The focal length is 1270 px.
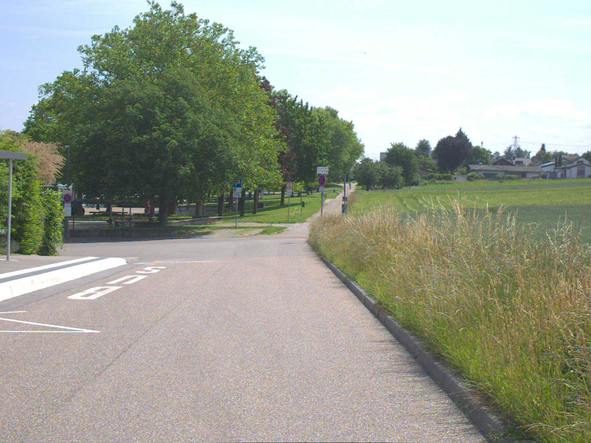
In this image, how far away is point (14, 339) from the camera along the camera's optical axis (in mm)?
14580

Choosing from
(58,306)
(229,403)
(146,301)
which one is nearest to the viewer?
(229,403)

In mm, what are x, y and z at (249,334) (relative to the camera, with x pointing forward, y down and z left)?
(15235, 1355, 552)

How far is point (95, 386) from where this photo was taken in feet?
34.8

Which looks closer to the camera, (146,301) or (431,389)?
(431,389)

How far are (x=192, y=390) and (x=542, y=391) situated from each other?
155 inches

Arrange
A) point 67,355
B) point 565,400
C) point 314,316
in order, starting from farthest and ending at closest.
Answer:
point 314,316, point 67,355, point 565,400

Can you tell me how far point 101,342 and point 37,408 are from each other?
4.83 meters

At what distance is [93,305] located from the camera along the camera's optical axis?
19.9m

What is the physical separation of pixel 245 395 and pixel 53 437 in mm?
2163

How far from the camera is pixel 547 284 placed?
31.5 feet

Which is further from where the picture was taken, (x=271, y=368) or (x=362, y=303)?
(x=362, y=303)

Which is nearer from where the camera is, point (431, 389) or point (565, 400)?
point (565, 400)

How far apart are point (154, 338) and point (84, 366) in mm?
2628

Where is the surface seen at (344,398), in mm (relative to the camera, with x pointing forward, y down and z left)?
(10052, 1394, -386)

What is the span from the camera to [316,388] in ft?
34.5

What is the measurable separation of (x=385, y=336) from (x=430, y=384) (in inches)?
168

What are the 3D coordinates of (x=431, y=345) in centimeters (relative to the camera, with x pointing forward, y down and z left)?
(1247, 121, -134)

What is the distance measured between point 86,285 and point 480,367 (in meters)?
16.8

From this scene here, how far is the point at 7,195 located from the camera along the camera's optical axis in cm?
3480

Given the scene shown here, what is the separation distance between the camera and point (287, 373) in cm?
1164

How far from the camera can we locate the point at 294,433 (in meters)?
8.43

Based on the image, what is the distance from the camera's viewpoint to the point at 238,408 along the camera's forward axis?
950cm
